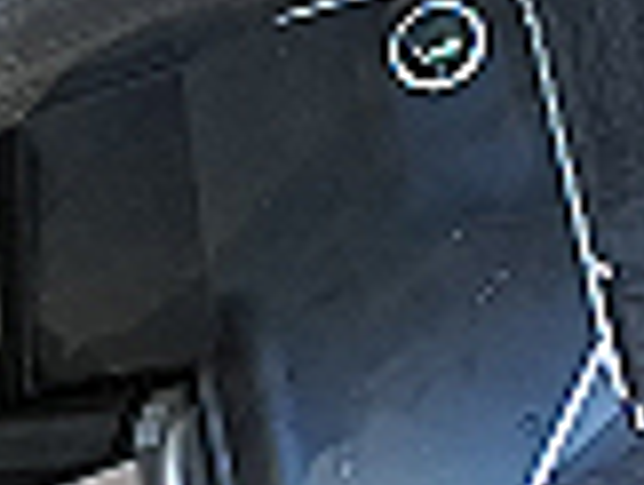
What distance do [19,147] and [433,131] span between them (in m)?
0.35

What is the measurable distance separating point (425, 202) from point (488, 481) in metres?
0.17

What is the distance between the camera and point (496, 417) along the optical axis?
432mm

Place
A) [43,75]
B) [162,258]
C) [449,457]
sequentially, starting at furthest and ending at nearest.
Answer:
[43,75] → [162,258] → [449,457]

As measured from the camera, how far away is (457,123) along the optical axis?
1.506ft

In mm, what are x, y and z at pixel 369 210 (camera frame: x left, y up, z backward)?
(-28, 20, -466)

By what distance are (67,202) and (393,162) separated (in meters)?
0.28

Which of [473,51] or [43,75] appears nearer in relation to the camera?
[473,51]

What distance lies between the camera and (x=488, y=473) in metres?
0.43

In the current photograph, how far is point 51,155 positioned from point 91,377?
20.3 centimetres

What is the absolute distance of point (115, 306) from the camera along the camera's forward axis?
53.1 cm

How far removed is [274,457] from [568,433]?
0.17 metres

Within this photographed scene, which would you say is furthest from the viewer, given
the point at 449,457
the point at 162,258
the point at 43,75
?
the point at 43,75

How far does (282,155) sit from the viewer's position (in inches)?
19.12

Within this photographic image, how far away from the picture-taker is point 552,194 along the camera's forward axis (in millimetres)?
442

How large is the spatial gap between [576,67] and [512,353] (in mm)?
371

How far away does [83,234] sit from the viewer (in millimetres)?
554

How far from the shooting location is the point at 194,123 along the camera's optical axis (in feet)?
1.66

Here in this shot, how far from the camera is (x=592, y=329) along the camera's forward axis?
16.90 inches

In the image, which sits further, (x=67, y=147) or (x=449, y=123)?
(x=67, y=147)

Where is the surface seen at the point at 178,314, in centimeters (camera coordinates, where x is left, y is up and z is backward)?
(10.7, -5.4, -51.5)

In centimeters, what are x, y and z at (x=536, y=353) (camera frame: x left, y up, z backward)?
(-12.0, -6.5, -43.3)

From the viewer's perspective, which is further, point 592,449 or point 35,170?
point 35,170
